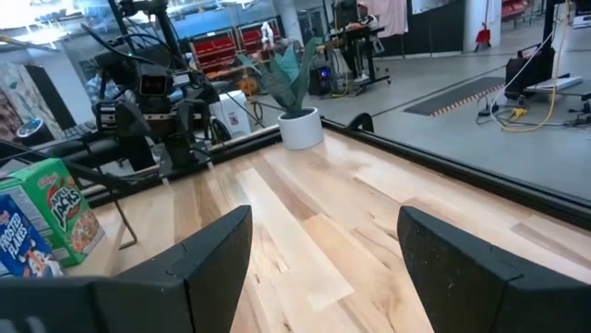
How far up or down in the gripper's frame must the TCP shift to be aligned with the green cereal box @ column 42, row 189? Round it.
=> Down 9cm
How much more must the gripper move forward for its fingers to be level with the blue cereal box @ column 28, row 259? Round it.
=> 12cm
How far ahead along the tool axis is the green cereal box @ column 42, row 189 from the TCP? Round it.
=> 22cm
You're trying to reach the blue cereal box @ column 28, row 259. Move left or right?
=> Left
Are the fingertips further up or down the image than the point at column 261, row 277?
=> Up
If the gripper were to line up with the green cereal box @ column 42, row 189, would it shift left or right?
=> Left
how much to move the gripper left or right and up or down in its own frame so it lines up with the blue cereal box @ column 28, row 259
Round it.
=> Left 25cm, down 11cm
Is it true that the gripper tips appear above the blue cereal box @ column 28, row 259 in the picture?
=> Yes
